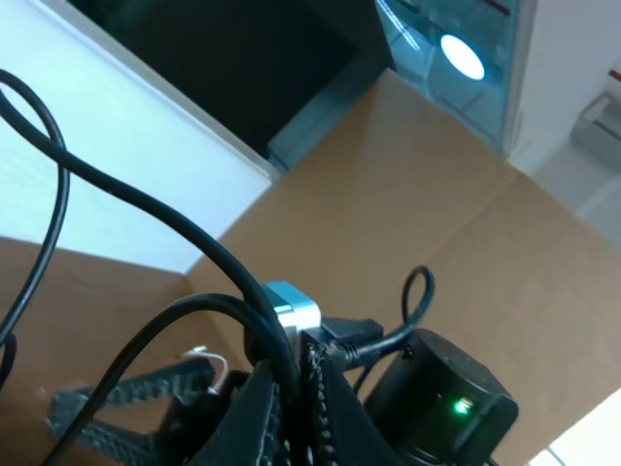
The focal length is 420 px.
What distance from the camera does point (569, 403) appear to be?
0.786 metres

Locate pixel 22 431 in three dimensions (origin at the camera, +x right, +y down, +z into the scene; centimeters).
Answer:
(-34.5, 23.8, 48.7)

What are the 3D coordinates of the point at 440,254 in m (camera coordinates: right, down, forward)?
(0.279, 0.046, 0.912)

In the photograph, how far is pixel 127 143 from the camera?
735mm

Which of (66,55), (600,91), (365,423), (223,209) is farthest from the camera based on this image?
(600,91)

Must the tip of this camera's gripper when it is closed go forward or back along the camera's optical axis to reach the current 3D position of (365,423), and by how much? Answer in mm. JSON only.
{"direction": "back", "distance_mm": 29}

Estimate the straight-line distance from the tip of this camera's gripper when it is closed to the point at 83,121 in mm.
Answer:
694

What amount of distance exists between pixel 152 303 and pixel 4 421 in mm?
451

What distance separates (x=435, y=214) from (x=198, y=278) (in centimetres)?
63.1

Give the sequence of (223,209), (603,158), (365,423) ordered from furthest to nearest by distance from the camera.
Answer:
(603,158) > (223,209) > (365,423)

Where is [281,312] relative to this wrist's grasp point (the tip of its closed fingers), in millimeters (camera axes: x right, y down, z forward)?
(-9, 2, 93)

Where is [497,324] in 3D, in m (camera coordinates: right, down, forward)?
(0.374, 0.183, 0.850)

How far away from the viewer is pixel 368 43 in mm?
1082

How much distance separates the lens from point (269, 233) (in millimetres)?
1064

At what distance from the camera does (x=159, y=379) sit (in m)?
0.221

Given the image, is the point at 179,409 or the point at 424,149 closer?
the point at 179,409

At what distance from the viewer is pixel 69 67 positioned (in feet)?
1.918

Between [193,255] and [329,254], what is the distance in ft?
1.240

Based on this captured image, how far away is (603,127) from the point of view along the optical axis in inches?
111.09

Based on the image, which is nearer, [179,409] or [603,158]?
[179,409]

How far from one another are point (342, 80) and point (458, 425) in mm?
1045

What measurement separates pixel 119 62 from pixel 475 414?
660mm

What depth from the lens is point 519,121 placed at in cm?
210.9

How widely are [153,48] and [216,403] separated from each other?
0.872m

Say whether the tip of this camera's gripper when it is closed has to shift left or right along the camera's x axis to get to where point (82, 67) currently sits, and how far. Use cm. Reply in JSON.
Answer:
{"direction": "left", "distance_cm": 32.7}

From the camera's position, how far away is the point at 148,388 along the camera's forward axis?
0.215 m

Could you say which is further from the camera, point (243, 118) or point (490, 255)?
point (243, 118)
